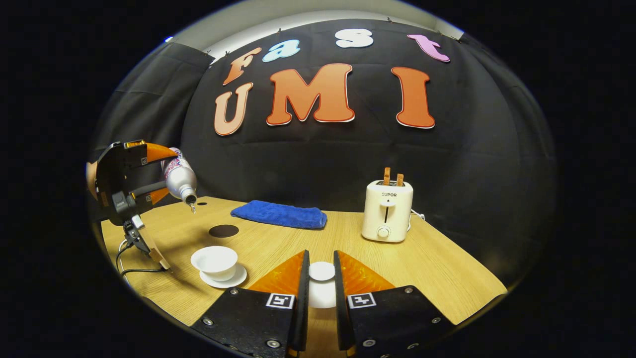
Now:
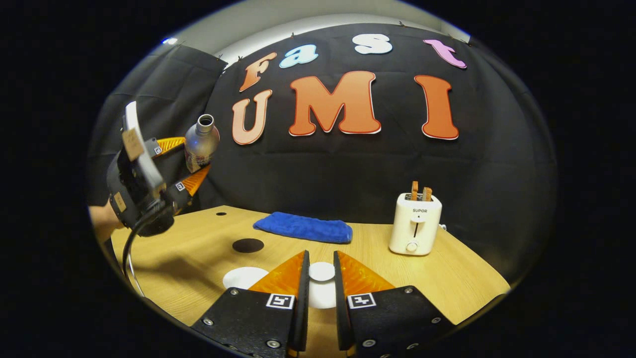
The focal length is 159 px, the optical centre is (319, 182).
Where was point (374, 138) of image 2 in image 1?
[349, 126]
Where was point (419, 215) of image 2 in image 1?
[389, 199]
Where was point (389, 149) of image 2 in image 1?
[362, 137]
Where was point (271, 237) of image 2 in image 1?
[246, 224]
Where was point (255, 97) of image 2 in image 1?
[237, 90]
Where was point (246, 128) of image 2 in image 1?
[227, 119]
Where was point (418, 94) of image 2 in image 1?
[394, 84]
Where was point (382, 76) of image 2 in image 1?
[359, 68]
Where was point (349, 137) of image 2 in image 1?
[324, 126]
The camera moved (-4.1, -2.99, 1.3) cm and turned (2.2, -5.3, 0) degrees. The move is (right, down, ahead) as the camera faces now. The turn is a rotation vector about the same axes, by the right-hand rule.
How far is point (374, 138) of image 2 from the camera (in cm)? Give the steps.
Match in image 1: (349, 126)
Lens distortion: too large to triangulate
Depth by eye ~ 51.0 cm
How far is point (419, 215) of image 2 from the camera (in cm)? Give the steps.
Match in image 1: (389, 199)
Lens distortion: too large to triangulate
Depth by eye ~ 31.8 cm
